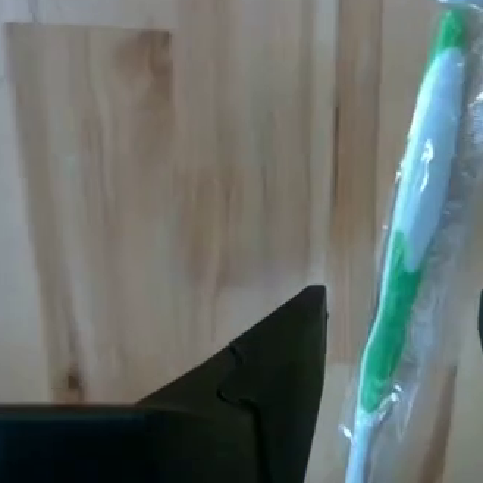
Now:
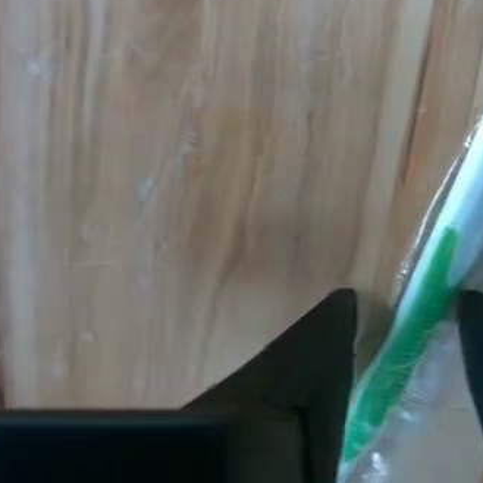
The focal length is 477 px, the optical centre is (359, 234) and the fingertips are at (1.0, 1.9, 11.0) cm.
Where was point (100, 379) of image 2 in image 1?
[144, 370]
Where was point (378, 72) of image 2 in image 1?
[304, 130]
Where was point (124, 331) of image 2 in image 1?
[154, 333]
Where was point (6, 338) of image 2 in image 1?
[77, 346]
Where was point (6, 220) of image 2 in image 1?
[66, 263]
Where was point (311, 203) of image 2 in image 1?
[272, 226]
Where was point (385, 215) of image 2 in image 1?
[326, 226]
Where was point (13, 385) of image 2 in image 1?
[86, 379]
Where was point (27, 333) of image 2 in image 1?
[90, 342]
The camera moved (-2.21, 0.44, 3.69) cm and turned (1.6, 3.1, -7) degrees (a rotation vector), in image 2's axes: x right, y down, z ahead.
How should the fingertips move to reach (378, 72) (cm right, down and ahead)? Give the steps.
Same point in image 1: (304, 130)
Lens distortion: small
Corrected for the turn = (304, 130) rotated by (-1.6, -3.1, 7) degrees = (290, 136)
Shift in x = 290 - 378 = -88 px
Pixels from centre = 290 - 359 = -69 px
Depth = (focal length * move right - pixels from centre * move ahead) / shift = (477 * (-2.21) - (-69) * 3.69) / (-88) = (-1054.17 - (-254.61)) / (-88) = -799.56 / (-88) = 9.1 cm
Right of the camera = (x - centre x) * depth / focal length = (378 - 359) * 9.1 / 477 = 0.4 cm
Down from the camera = (y - centre y) * depth / focal length = (72 - 234) * 9.1 / 477 = -3.1 cm
From the fingertips = (right, down, depth) - fingertips = (0.4, -3.1, 9.1) - (1.0, 1.9, 11.0) = (-0.6, -5.0, -1.9) cm
Between the fingers? no
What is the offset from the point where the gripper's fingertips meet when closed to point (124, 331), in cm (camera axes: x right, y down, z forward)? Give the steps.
Same point in image 1: (154, 333)
Lens distortion: small
Corrected for the turn = (154, 333) rotated by (-1.6, -3.1, 7) degrees = (110, 321)
Shift in x = 110 - 124 = -14 px
Pixels from centre = 110 - 359 = -249 px
Depth = (focal length * move right - pixels from centre * move ahead) / shift = (477 * (-2.21) - (-249) * 3.69) / (-14) = (-1054.17 - (-918.81)) / (-14) = -135.36 / (-14) = 9.7 cm
Right of the camera = (x - centre x) * depth / focal length = (124 - 359) * 9.7 / 477 = -4.8 cm
Down from the camera = (y - centre y) * depth / focal length = (331 - 234) * 9.7 / 477 = 2.0 cm
From the fingertips = (right, down, depth) - fingertips = (-4.8, 2.0, 9.7) - (1.0, 1.9, 11.0) = (-5.8, 0.1, -1.3) cm
Between the fingers? no
